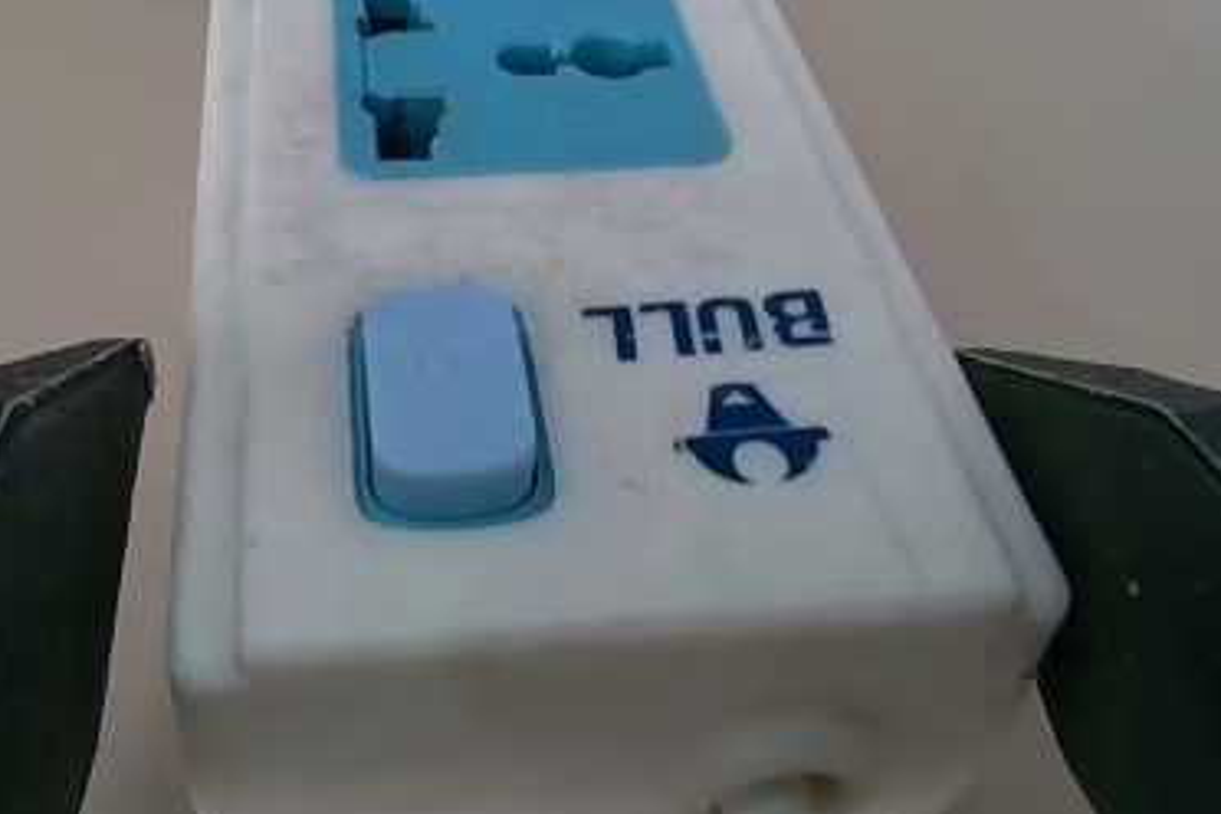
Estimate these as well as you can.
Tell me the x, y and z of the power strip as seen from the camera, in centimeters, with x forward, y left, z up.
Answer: (8.1, -1.0, -1.5)
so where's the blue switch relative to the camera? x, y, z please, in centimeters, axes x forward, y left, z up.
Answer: (8.1, 0.0, -1.0)
